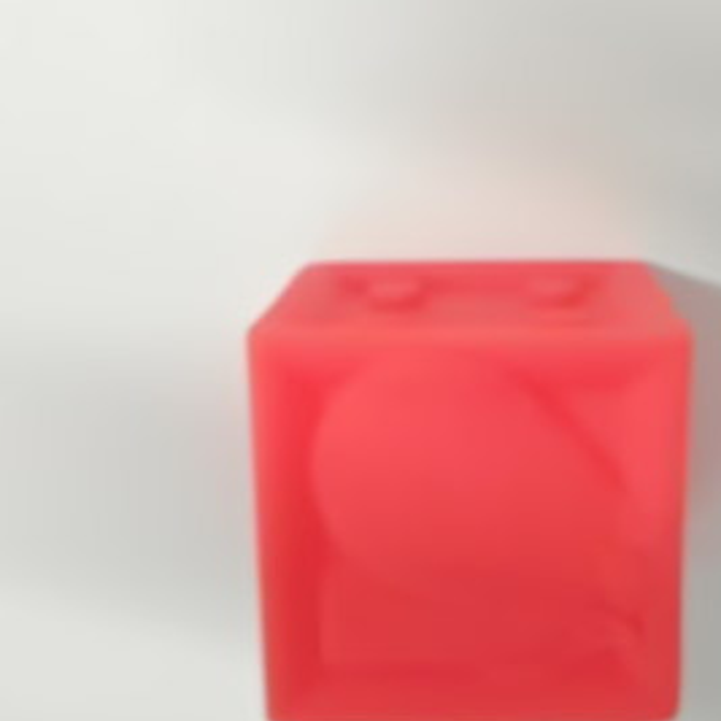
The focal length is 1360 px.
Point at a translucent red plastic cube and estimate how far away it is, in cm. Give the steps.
Position in the image: (471, 425)
Endpoints: (257, 492), (684, 492)
Size in pixels = 684 − 257 = 427 px
Physical size ≈ 5.2 cm
Distance from the camera = focal length × physical size / size in pixels = 1360 × 5.2 / 427 = 16.6 cm
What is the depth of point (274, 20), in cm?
20.2
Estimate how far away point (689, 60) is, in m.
0.203
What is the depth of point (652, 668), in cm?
17.3
